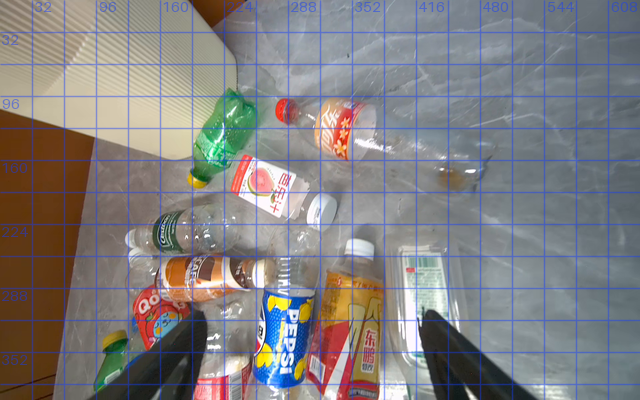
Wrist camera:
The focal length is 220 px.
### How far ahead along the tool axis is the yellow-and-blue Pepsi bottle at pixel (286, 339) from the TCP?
2.9 inches

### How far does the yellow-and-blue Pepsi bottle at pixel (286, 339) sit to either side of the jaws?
left by 0.9 inches

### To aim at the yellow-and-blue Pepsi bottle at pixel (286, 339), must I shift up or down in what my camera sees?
down

